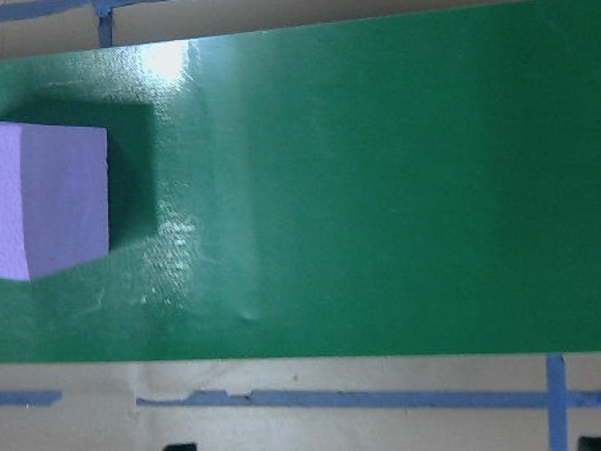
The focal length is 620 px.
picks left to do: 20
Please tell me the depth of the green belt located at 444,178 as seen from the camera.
Maybe 265 millimetres.
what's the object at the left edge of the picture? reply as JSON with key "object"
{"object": "purple block"}
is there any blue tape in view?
Yes, blue tape is visible.
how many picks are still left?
There are 20 picks left to do.
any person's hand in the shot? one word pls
No
